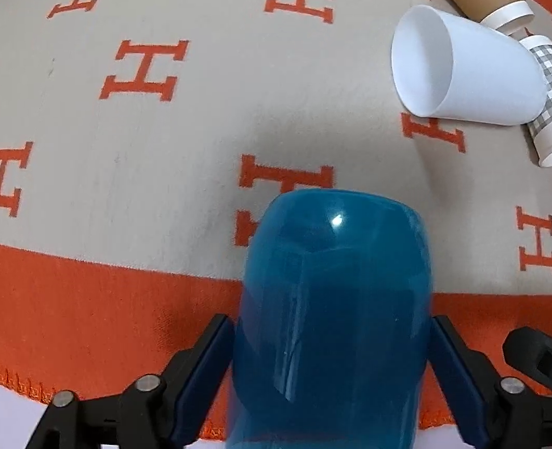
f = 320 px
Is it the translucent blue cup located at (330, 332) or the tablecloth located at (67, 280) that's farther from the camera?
Of the translucent blue cup located at (330, 332) and the tablecloth located at (67, 280), the more remote from the camera is the tablecloth.
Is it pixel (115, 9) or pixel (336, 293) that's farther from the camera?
Of pixel (115, 9) and pixel (336, 293), the more remote from the camera is pixel (115, 9).
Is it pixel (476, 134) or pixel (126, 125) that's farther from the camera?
Of pixel (476, 134) and pixel (126, 125), the more remote from the camera is pixel (476, 134).
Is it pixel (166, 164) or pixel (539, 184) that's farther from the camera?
Of pixel (166, 164) and pixel (539, 184), the more remote from the camera is pixel (539, 184).
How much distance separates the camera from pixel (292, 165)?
In camera coordinates, pixel (292, 165) has a depth of 15.2 centimeters.
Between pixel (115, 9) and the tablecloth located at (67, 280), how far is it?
The estimated distance from pixel (115, 9) to the tablecloth located at (67, 280) is 17.4 centimeters.
